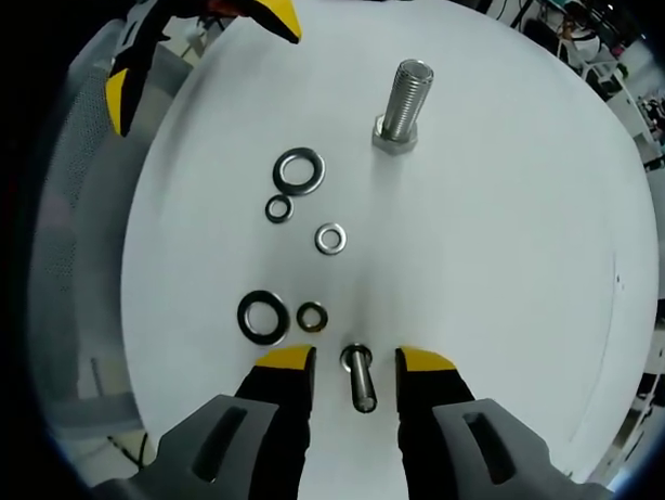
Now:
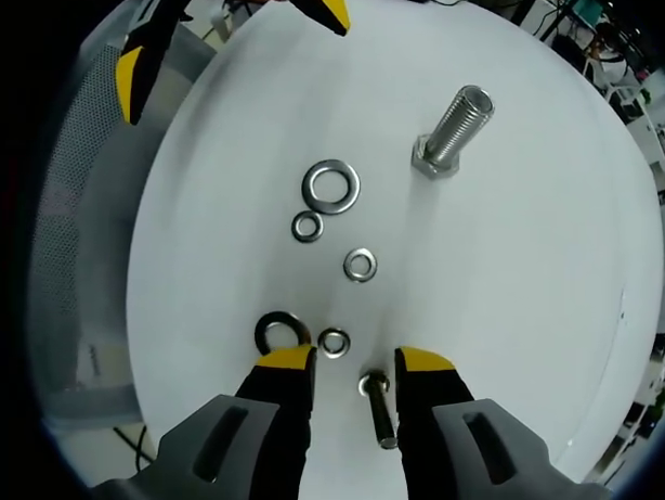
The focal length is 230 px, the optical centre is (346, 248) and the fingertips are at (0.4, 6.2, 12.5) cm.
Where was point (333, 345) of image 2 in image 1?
[311, 321]
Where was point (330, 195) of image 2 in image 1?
[299, 178]
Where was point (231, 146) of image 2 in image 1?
[210, 148]
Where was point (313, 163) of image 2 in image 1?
[282, 152]
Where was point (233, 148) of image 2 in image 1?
[212, 148]
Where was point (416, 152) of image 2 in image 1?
[375, 132]
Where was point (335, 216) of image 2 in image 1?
[304, 196]
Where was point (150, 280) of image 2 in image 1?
[143, 281]
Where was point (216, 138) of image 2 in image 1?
[196, 142]
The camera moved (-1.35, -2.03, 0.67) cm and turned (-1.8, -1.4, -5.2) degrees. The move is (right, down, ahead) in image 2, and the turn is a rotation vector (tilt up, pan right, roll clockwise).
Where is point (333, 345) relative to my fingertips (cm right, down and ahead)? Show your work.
Match in image 1: (311, 321)
Lens distortion: too large to triangulate
Depth by eye ≈ 12.9 cm
Right of the camera ≈ -0.8 cm
Down from the camera ≈ 5.8 cm
From the fingertips = (right, down, depth) − fingertips = (-0.8, 5.8, 12.9) − (0.4, 6.2, 12.5) = (-1.2, -0.4, 0.4) cm
Would the fingertips close on that exact spot? yes
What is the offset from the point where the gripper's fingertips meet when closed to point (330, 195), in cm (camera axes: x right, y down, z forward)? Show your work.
Match in image 1: (299, 178)
Lens distortion: too large to triangulate
Depth by eye ≈ 13.7 cm
Right of the camera = (x − centre x) × depth ÷ focal length = (330 − 346) × 13.7 ÷ 230 = -1.0 cm
Down from the camera = (y − centre y) × depth ÷ focal length = (195 − 248) × 13.7 ÷ 230 = -3.2 cm
From the fingertips = (right, down, depth) − fingertips = (-1.0, -3.2, 13.7) − (0.4, 6.2, 12.5) = (-1.4, -9.4, 1.2) cm
Would the fingertips close on that exact spot? no
